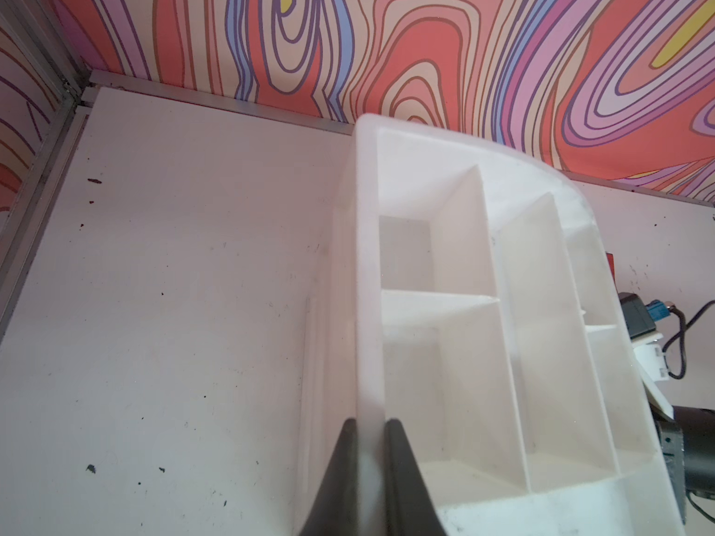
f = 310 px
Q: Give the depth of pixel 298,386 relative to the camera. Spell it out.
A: Thirteen inches.
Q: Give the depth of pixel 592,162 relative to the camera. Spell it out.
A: Twenty-two inches.
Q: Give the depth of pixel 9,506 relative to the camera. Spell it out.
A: Ten inches.
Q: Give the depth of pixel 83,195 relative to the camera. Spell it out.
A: Fourteen inches.
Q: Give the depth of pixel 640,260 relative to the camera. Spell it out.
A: Twenty inches.
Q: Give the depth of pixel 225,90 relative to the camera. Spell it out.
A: Eighteen inches.
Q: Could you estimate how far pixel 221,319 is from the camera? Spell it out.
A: Thirteen inches.
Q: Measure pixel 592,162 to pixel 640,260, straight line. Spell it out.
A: Seven inches.
